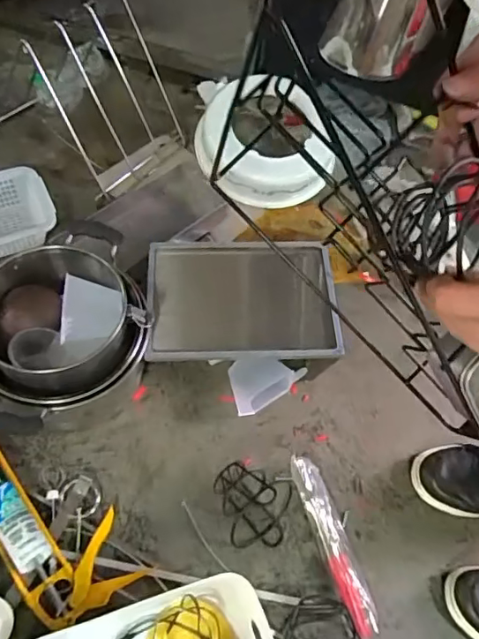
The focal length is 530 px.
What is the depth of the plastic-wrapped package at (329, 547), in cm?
74.5
